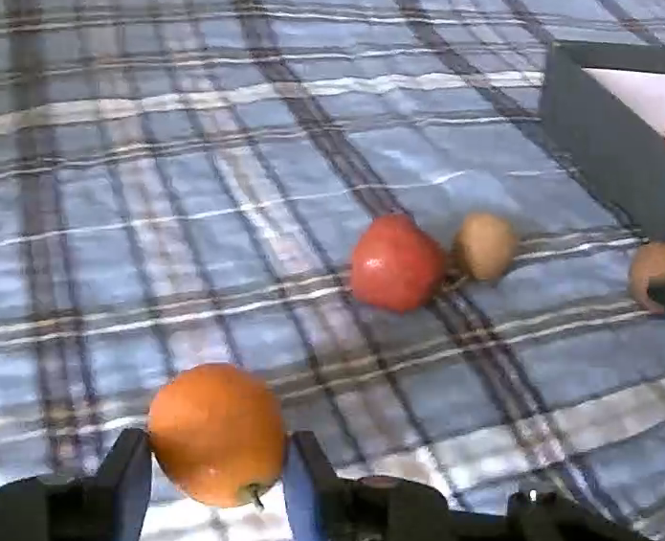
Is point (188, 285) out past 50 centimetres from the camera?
No.
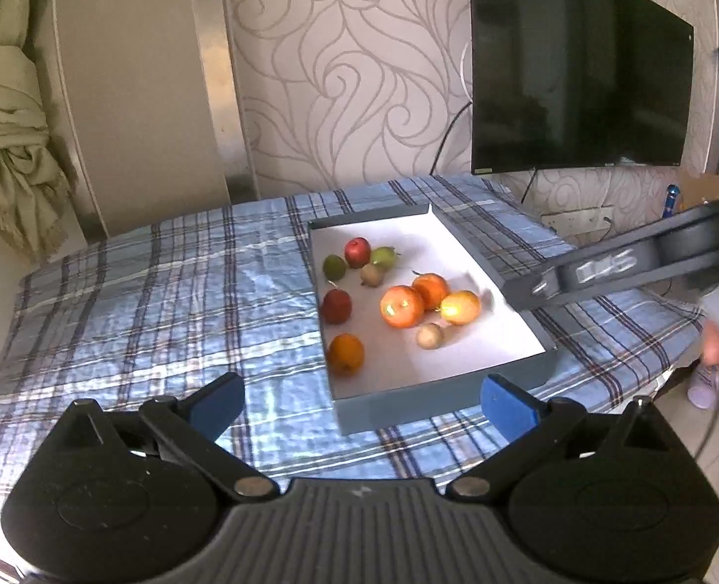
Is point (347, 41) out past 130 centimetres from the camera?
No.
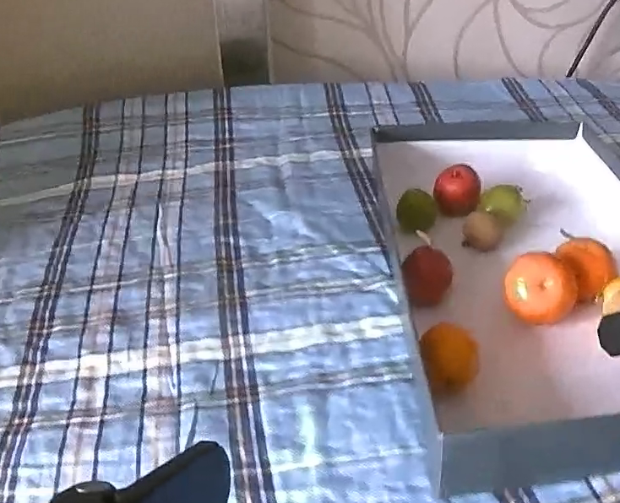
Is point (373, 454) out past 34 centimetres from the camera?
No.
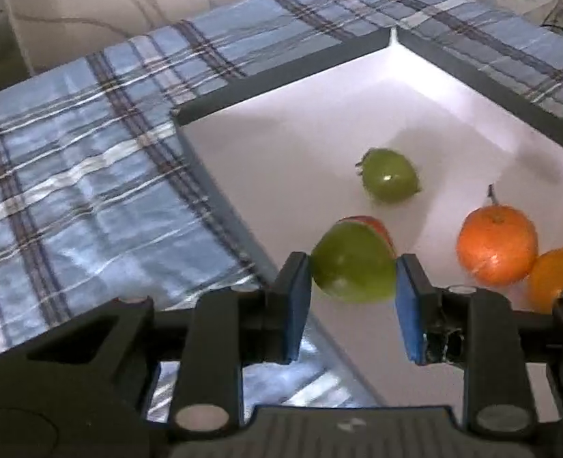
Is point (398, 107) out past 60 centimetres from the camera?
No.
